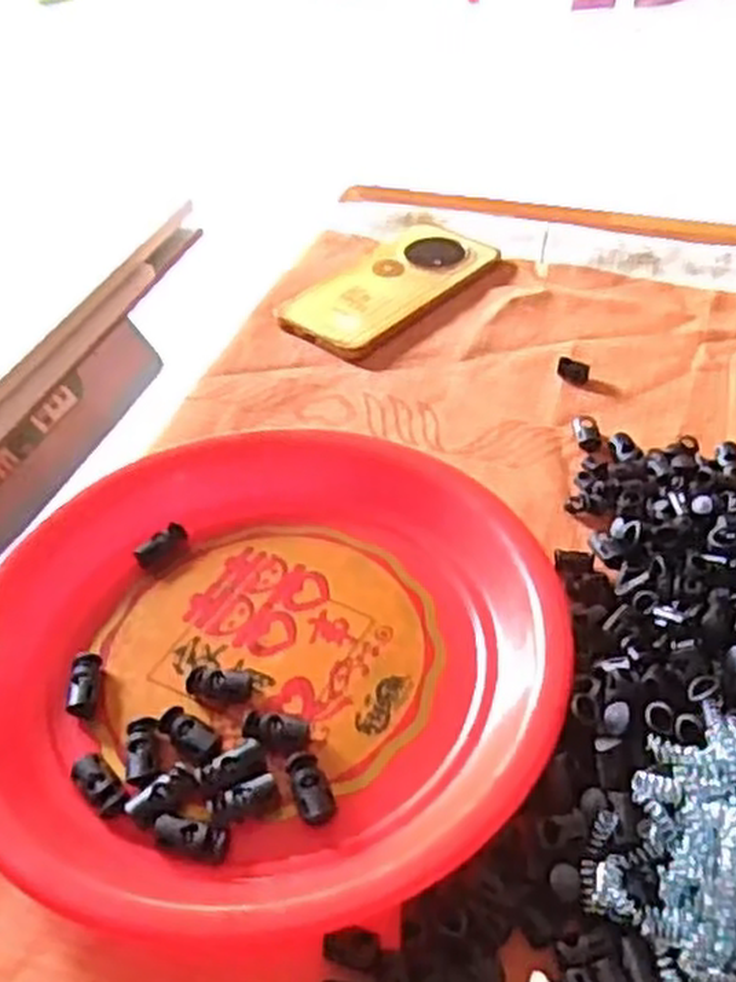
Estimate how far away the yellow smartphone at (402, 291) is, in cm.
64.2
